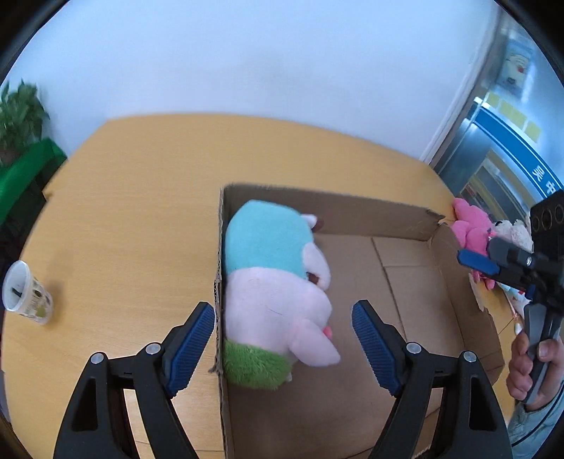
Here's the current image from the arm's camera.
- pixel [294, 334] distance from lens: 16.0 cm
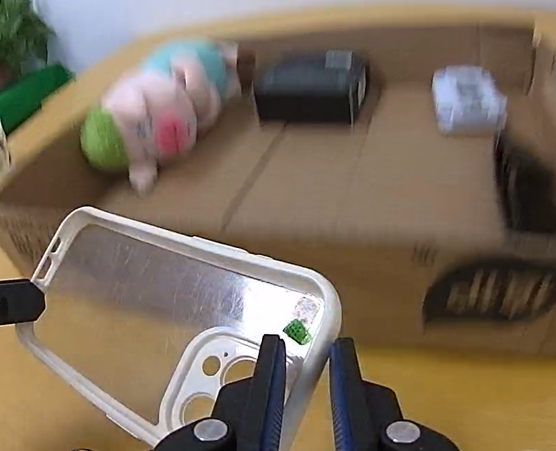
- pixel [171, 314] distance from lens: 16.8 cm
